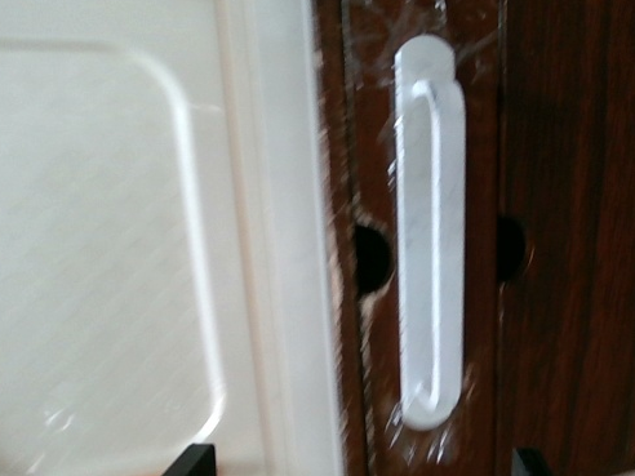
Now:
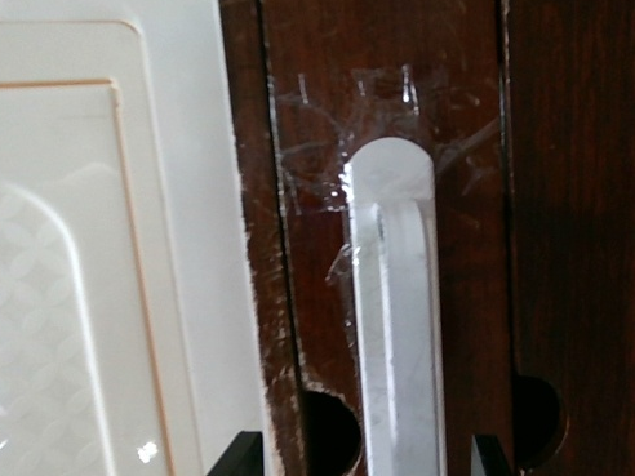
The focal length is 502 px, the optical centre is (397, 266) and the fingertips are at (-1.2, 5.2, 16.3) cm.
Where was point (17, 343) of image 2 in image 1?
[128, 185]
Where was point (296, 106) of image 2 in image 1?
[361, 6]
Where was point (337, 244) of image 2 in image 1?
[385, 113]
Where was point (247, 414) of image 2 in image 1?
[308, 244]
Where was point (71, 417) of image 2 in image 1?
[169, 246]
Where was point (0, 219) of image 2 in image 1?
[119, 79]
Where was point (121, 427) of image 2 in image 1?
[210, 254]
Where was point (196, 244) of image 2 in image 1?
[276, 109]
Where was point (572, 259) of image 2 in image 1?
[541, 134]
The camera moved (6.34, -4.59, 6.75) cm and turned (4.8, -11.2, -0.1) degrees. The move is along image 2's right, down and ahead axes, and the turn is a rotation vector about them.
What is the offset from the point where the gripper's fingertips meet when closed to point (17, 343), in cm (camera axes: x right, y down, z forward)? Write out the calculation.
Match in image 1: (128, 185)
Lens distortion: small
Without the rotation = (128, 185) rotated by (-4.8, 11.2, 0.1) degrees = (246, 232)
Parallax in x = 246 - 17 = 229 px
Pixels from centre = 246 - 397 = -151 px
Depth = (focal length * move right - pixels from centre * move ahead) / parallax = (502 * 6.34 - (-151) * 6.75) / 229 = (3182.68 - (-1019.25)) / 229 = 4201.93 / 229 = 18.3 cm
Right of the camera = (x - centre x) * depth / focal length = (17 - 397) * 18.3 / 502 = -13.9 cm
Down from the camera = (y - centre y) * depth / focal length = (343 - 266) * 18.3 / 502 = 2.8 cm
Offset = (right, down, depth) - fingertips = (-13.9, 2.8, 18.3) - (-1.2, 5.2, 16.3) = (-12.7, -2.4, 2.0) cm
Between the fingers? no
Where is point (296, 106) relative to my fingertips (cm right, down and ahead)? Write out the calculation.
Match in image 1: (361, 6)
Lens distortion: small
Without the rotation = (361, 6) rotated by (-4.8, 11.2, 0.1) degrees = (459, 56)
Parallax in x = 459 - 296 = 163 px
Pixels from centre = 459 - 397 = 62 px
Depth = (focal length * move right - pixels from centre * move ahead) / parallax = (502 * 6.34 - 62 * 6.75) / 163 = (3182.68 - 418.5) / 163 = 2764.18 / 163 = 17.0 cm
Right of the camera = (x - centre x) * depth / focal length = (296 - 397) * 17.0 / 502 = -3.4 cm
Down from the camera = (y - centre y) * depth / focal length = (106 - 266) * 17.0 / 502 = -5.4 cm
Offset = (right, down, depth) - fingertips = (-3.4, -5.4, 17.0) - (-1.2, 5.2, 16.3) = (-2.2, -10.6, 0.7) cm
Between the fingers? no
